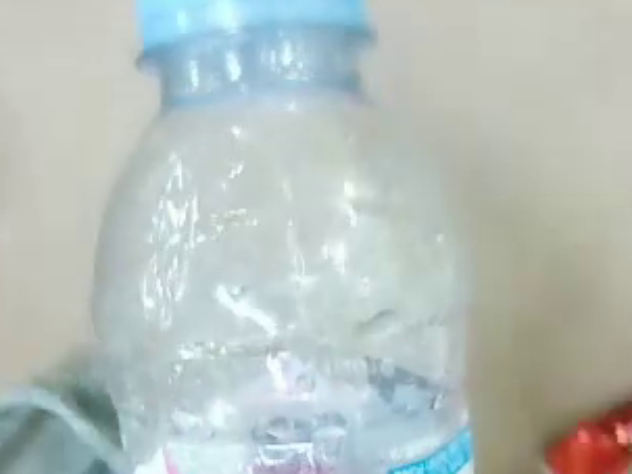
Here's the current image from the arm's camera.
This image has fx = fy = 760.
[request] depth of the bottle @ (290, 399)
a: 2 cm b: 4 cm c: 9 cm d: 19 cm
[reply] c
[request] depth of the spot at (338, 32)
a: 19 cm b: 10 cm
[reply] b
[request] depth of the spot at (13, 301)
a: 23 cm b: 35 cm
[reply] b
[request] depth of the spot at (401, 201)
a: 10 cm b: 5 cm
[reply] a
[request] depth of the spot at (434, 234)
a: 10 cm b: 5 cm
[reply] a
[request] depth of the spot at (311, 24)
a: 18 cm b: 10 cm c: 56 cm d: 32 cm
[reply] b
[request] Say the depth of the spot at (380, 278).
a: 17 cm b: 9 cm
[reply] b
